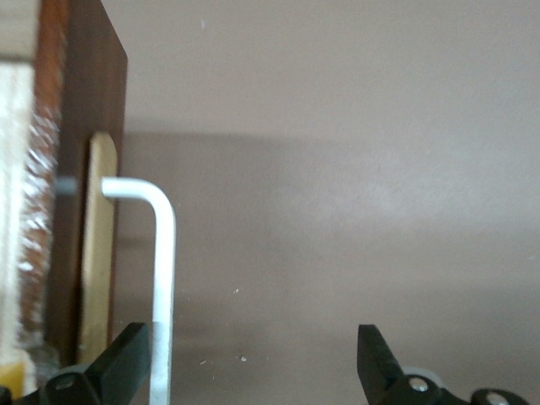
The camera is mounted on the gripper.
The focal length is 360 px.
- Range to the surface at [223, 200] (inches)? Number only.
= 11.8
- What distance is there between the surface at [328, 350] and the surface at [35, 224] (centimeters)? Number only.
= 24.0
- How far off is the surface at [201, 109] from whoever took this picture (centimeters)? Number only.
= 31.0
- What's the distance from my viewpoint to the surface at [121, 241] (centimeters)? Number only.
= 29.2
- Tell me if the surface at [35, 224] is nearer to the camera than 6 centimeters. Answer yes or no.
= no
